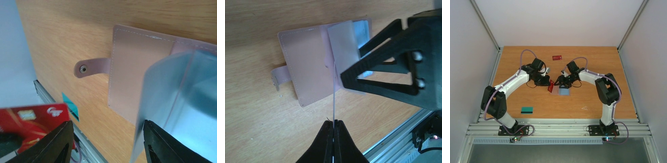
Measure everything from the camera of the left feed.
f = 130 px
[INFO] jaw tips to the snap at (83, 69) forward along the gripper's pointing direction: 6.9 centimeters.
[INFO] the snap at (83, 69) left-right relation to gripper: Left.
